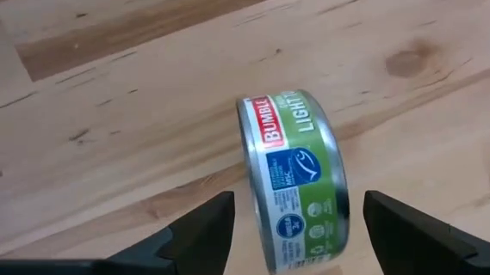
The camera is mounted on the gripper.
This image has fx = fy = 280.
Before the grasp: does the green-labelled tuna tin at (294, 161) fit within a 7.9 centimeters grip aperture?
yes
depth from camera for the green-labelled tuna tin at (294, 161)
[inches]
4.0 inches
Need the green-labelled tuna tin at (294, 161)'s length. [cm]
7.2 centimeters
